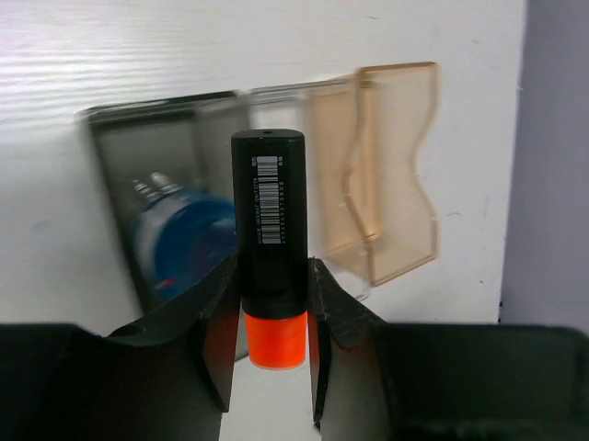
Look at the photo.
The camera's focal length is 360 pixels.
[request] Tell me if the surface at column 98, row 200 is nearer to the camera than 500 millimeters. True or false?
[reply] True
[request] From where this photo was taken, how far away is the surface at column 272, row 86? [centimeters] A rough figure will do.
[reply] Approx. 27 centimeters
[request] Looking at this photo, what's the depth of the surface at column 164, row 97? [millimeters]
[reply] Approx. 233 millimeters
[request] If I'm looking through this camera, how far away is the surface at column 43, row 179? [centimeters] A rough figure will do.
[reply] Approx. 21 centimeters
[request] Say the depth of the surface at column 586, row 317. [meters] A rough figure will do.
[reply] Approx. 0.50 meters
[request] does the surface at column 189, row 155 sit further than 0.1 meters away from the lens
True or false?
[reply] True
